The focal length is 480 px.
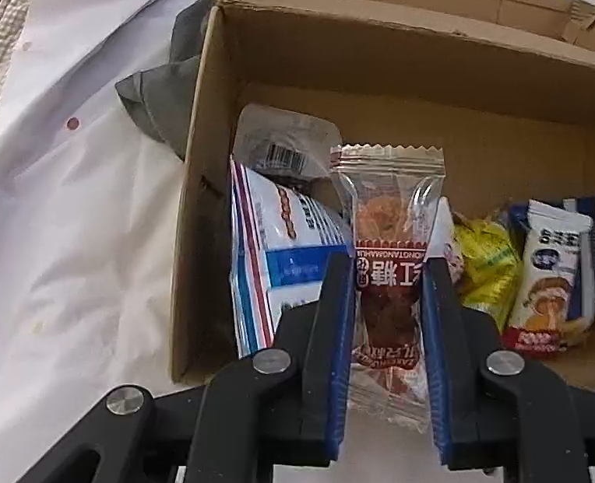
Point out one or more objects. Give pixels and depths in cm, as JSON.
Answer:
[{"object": "cardboard box", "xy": [437, 87], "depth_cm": 28.5}, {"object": "white bedsheet", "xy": [71, 211], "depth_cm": 32.1}]

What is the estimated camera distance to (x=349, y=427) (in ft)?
0.92

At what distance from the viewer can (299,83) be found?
12.04 inches

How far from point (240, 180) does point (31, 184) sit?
20.7 cm

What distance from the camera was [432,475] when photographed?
27.0 centimetres

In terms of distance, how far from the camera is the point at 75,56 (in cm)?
34.8

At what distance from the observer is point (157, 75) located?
1.093 ft

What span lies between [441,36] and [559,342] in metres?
0.21

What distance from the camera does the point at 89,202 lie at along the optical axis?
32.6cm

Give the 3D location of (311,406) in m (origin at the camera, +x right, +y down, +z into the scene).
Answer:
(0.002, 0.028, 0.078)

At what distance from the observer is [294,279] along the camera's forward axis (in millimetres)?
219

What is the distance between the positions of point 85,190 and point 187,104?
3.91 inches

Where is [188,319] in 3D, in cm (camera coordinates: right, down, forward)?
(-5.3, 3.8, 22.6)

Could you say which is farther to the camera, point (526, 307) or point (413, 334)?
point (526, 307)

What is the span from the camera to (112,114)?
35.2 cm

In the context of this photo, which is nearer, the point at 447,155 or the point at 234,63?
the point at 234,63

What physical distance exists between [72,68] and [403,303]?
0.34 meters

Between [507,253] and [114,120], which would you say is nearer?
[507,253]
